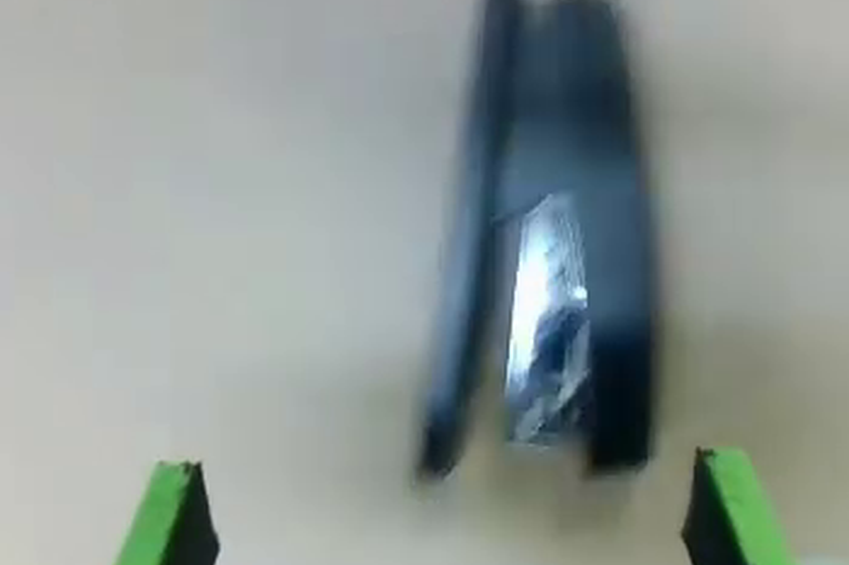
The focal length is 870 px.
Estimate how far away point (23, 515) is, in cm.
26.6
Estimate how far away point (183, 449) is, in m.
0.251
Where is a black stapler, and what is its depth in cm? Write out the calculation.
Location: (551, 221)
Edge pixels: (453, 226), (653, 248)
Apparent size = sqrt((653 - 453)^2 + (248 - 226)^2) = 201 px
Real size: about 4.8 cm
Depth = focal length * real size / apparent size = 870 * 4.8 / 201 = 20.8 cm
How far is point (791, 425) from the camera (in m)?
0.213
